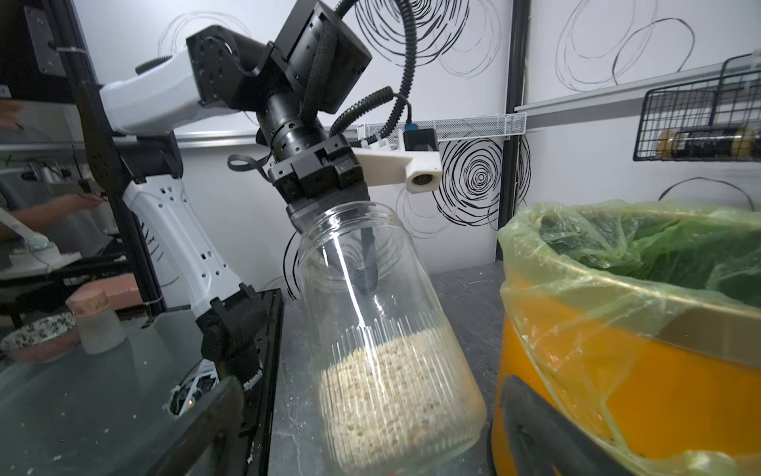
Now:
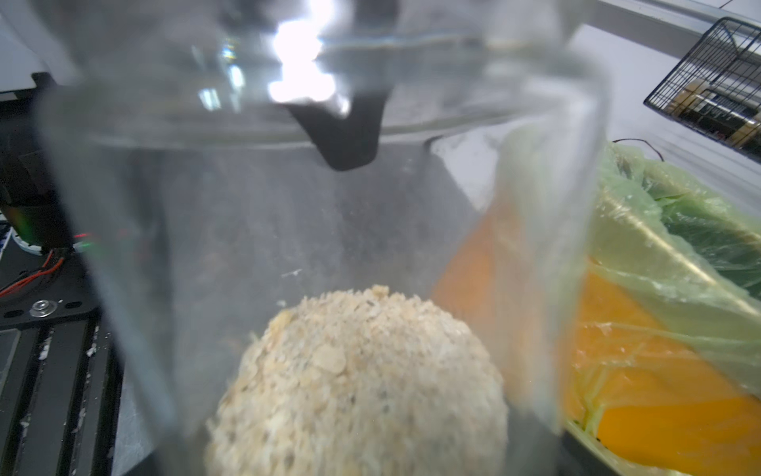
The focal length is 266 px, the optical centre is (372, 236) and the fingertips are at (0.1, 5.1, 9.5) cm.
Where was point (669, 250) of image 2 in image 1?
[553, 263]
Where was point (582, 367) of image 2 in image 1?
[561, 369]
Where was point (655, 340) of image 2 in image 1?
[584, 325]
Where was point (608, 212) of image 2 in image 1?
[525, 254]
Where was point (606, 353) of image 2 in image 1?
[565, 349]
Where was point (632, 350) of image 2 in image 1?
[577, 339]
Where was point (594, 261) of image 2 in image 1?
[519, 286]
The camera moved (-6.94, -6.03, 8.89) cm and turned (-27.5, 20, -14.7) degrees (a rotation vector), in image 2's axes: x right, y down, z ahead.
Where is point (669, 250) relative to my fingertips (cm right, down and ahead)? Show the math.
In image 1: (553, 263)
Lens distortion: small
With the camera's turn undone = (553, 263) rotated by (27.5, -20, 14.7) degrees = (447, 167)
Shift in x = 447 - 669 = -222 px
Pixels from centre = 447 - 372 = 75 px
Depth = (focal length * move right - pixels from centre * move ahead) / shift = (266 * (-6.94) - 75 * 8.89) / (-222) = (-1846.04 - 666.75) / (-222) = -2512.79 / (-222) = 11.3 cm
Right of the camera = (x - centre x) * depth / focal length = (669 - 372) * 11.3 / 266 = 12.6 cm
Down from the camera = (y - centre y) * depth / focal length = (250 - 236) * 11.3 / 266 = 0.6 cm
Offset = (right, down, depth) - fingertips = (12.6, 0.6, 11.3) - (0.1, 5.1, 9.5) = (12.5, -4.5, 1.8) cm
Between the fingers? no
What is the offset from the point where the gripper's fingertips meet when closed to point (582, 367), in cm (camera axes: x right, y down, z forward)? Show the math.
In image 1: (561, 369)
Lens distortion: small
With the camera's turn undone = (561, 369) rotated by (27.5, -20, 14.7) degrees = (417, 246)
Shift in x = 417 - 582 = -165 px
Pixels from centre = 417 - 372 = 45 px
Depth = (focal length * move right - pixels from centre * move ahead) / shift = (266 * (-6.94) - 45 * 8.89) / (-165) = (-1846.04 - 400.05) / (-165) = -2246.09 / (-165) = 13.6 cm
Right of the camera: about 10.8 cm
Down from the camera: about 6.3 cm
Offset = (right, down, depth) - fingertips = (10.8, 6.3, 13.6) - (0.1, 5.1, 9.5) = (10.7, 1.2, 4.1) cm
Between the fingers? no
